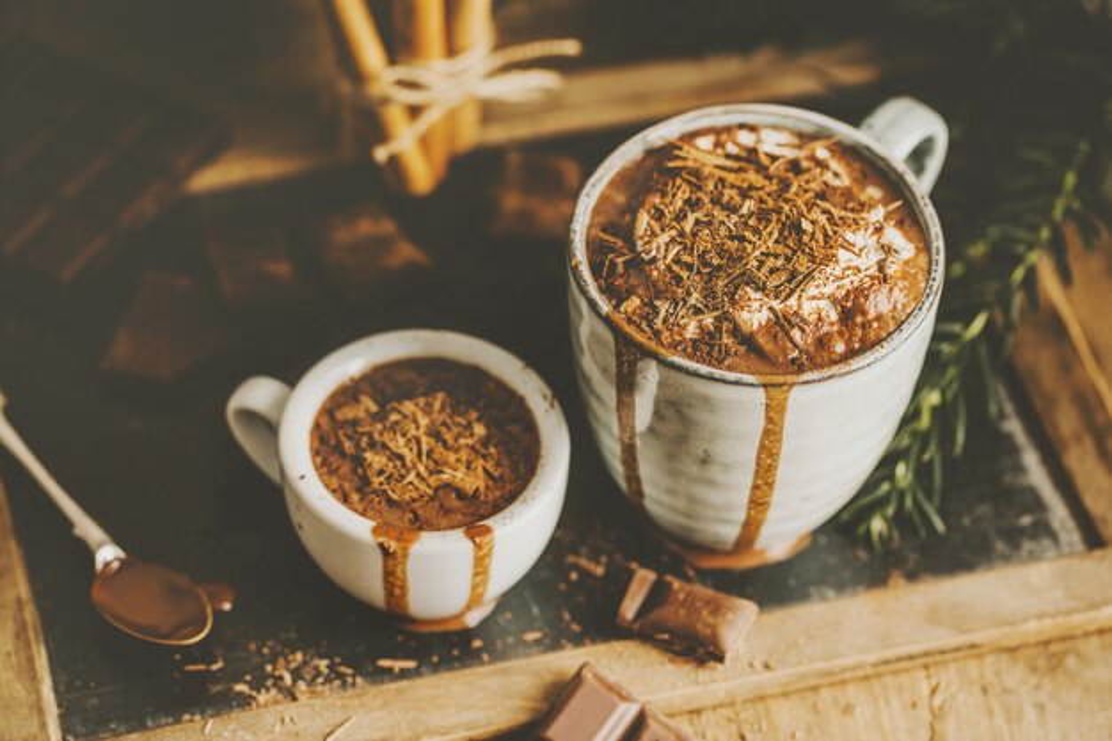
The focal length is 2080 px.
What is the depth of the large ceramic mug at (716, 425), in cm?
53.2
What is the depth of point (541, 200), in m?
0.618
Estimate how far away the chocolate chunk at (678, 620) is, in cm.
55.9
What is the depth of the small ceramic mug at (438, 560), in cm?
54.7
